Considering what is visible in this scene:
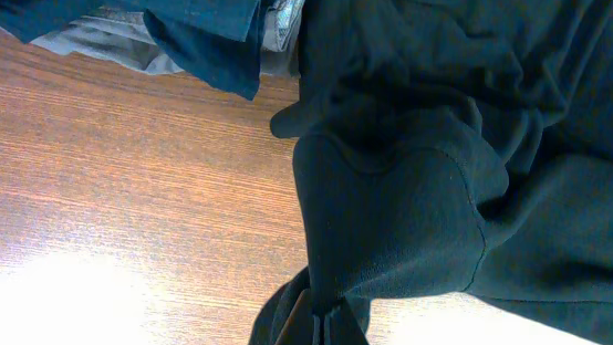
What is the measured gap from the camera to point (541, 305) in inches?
12.36

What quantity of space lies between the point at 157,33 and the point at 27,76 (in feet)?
0.553

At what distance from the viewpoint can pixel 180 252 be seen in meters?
0.328

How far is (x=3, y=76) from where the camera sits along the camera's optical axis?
1.095 feet

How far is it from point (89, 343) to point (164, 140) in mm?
192

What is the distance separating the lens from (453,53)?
0.322 m

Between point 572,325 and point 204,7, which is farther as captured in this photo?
point 572,325

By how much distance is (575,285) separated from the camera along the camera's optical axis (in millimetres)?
303

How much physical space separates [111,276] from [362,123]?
0.852 ft

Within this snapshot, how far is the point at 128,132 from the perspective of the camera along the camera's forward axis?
33.2cm

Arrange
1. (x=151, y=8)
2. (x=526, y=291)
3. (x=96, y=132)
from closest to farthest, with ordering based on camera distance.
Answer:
(x=151, y=8), (x=526, y=291), (x=96, y=132)

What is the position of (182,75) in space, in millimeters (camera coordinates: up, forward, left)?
(88, 335, 113)

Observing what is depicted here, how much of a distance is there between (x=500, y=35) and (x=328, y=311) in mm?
342

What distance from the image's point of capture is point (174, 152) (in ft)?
1.089

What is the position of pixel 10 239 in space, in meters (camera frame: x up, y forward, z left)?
(-0.059, 0.328, 0.261)

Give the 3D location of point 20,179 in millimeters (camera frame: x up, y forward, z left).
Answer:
(-7, 330, 253)

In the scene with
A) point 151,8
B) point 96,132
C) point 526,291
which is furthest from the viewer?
point 96,132

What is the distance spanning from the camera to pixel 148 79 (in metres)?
0.335

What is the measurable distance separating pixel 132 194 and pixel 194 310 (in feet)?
0.389

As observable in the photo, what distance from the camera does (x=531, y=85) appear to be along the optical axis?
1.052ft

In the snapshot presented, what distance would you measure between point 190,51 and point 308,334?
0.234 metres

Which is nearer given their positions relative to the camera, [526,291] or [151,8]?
[151,8]
